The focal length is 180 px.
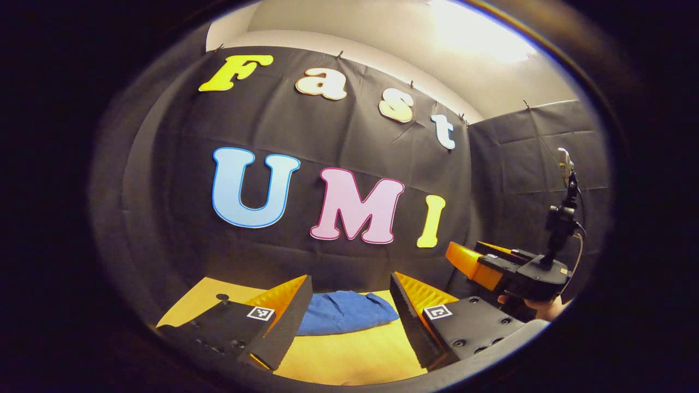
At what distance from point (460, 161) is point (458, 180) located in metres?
0.132

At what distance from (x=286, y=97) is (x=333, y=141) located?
0.280 metres

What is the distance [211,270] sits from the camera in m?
0.488

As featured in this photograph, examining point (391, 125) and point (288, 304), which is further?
point (391, 125)

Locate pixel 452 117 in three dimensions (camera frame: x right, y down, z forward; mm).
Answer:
(641, -582, 837)

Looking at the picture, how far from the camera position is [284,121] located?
21.08 inches

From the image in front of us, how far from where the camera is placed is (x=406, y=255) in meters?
0.746

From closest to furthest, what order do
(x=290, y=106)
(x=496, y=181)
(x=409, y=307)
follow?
(x=409, y=307)
(x=290, y=106)
(x=496, y=181)

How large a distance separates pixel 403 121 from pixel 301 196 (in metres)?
0.601

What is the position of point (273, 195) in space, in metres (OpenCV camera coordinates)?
(-0.250, -0.016, 0.538)

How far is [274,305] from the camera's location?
8.1cm

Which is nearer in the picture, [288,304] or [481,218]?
[288,304]

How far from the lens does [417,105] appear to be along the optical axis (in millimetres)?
744

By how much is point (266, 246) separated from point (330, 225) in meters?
0.251

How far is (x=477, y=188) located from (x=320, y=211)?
92.2 cm

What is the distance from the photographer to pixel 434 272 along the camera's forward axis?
82.6 cm

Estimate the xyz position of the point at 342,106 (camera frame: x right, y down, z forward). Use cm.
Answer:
(-2.8, -42.1, 60.4)

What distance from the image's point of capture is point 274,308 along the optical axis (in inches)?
3.04

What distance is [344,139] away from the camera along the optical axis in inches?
24.03

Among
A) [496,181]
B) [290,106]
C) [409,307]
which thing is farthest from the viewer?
[496,181]

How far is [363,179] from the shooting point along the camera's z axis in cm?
65.0

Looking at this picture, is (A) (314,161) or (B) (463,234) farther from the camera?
(B) (463,234)

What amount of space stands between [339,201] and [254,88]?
0.627 m
